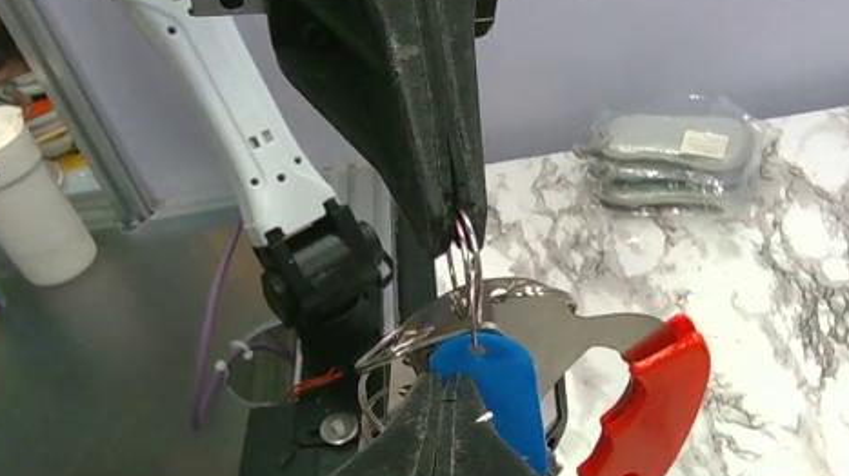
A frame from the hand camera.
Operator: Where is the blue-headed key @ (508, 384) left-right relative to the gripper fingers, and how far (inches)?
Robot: right 0.5
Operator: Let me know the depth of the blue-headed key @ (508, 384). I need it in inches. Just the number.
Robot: 5.7
